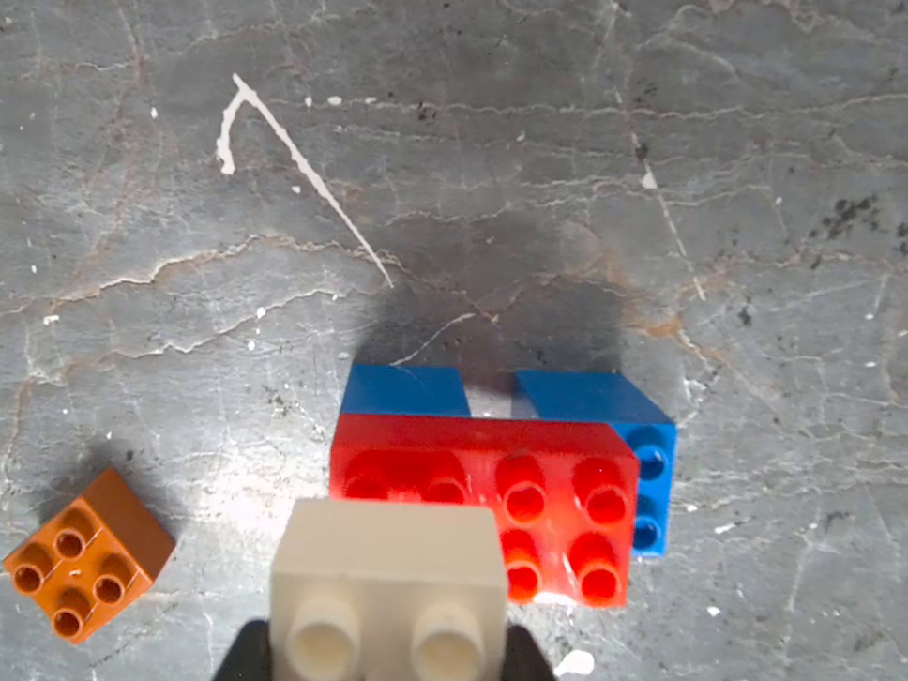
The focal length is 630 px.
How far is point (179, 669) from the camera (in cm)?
19.8
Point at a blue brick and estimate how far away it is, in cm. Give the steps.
Position in the image: (370, 396)
Edge pixels: (345, 388), (464, 393)
Size in pixels = sqrt((464 - 345)^2 + (393 - 388)^2) = 119 px
Real size: about 3.1 cm
Distance = focal length * real size / size in pixels = 630 * 3.1 / 119 = 16.4 cm
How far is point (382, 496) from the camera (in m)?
0.129
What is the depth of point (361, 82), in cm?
16.9
